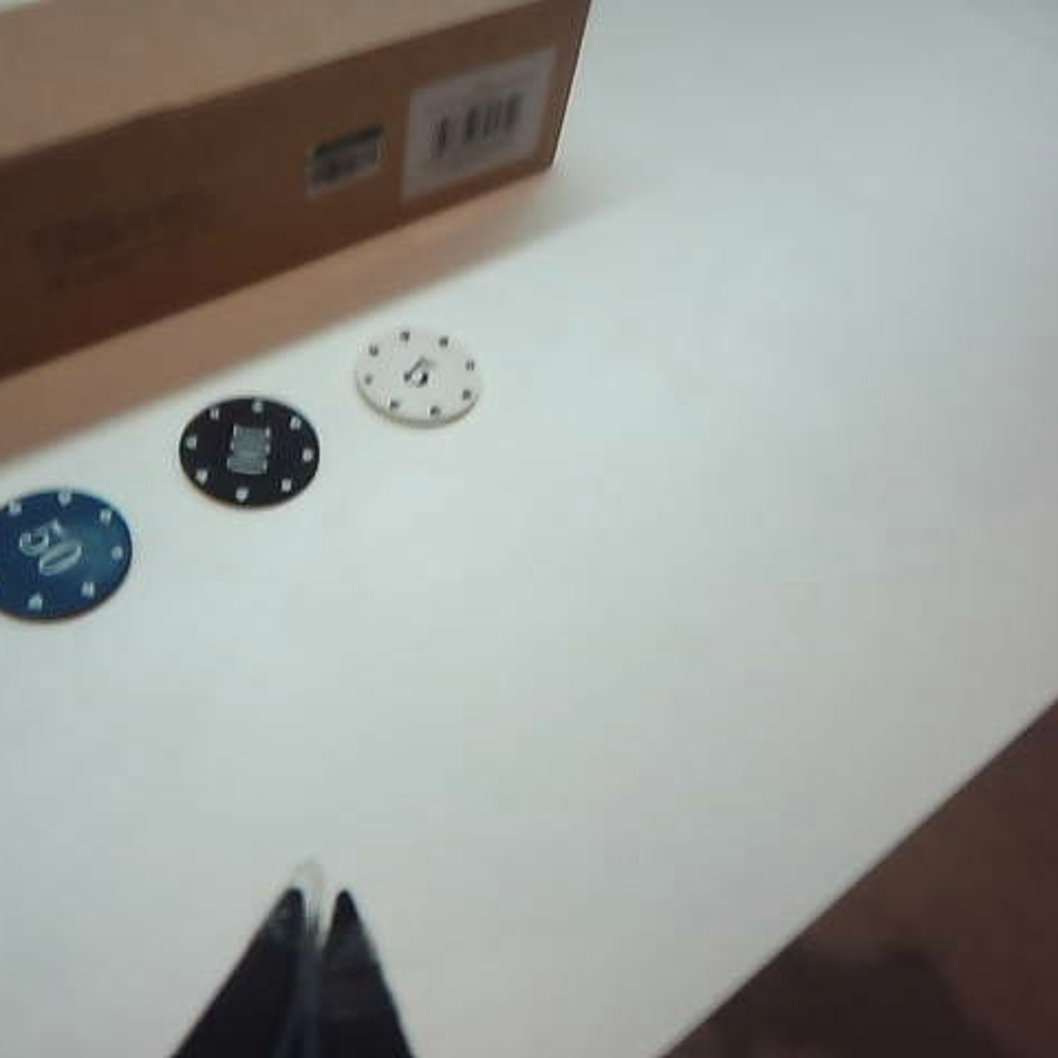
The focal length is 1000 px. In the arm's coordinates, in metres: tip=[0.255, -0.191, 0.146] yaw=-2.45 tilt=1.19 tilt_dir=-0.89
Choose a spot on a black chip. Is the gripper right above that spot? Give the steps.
Black chip: at (250, 450)
Going straight down, the gripper lands: below the picture
Error right in the picture ≈ -0.033 m
Error up in the picture ≈ 0.164 m
Picture right, in the arm's axes = (cos(yaw), sin(yaw)) = (cos(-2.45), sin(-2.45)) = (-0.770, -0.638)
Picture up, in the arm's axes = (-sin(yaw), cos(yaw)) = (0.638, -0.770)
Move = error right × picture right + error up × picture up = -0.033 × (-0.770, -0.638) + 0.164 × (0.638, -0.770) = (0.130, -0.105) m
Target = tip + move = (0.255, -0.191) + (0.130, -0.105) = (0.385, -0.296) m
Length of the move = √(0.130² + (-0.105)²) = 0.167 m
Lined up (within 0.02 m)? 0.167 ≥ 0.02, so no
